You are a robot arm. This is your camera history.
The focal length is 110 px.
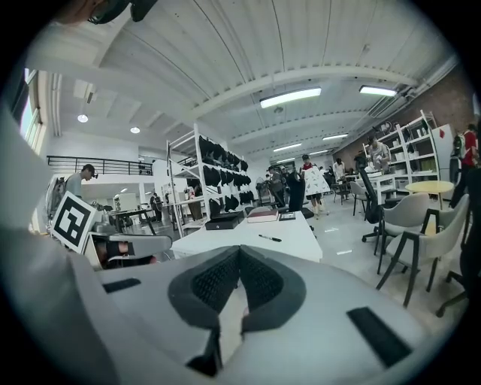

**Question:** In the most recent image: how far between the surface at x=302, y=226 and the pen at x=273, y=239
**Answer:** About 0.2 m

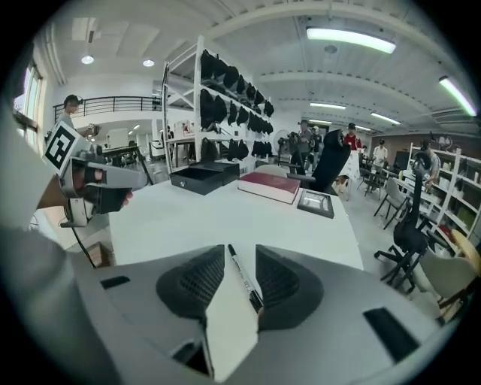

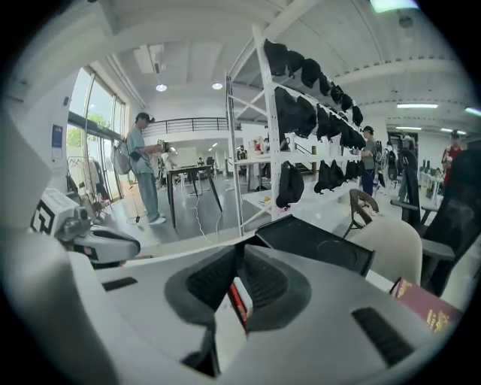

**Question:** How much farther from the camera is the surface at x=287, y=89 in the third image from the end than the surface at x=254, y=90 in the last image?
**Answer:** 0.7 m

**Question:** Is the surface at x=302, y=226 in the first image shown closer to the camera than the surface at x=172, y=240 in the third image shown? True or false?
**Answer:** True

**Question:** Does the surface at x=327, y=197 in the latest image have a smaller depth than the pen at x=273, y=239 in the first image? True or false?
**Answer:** False

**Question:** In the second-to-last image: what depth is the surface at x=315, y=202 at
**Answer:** About 0.3 m

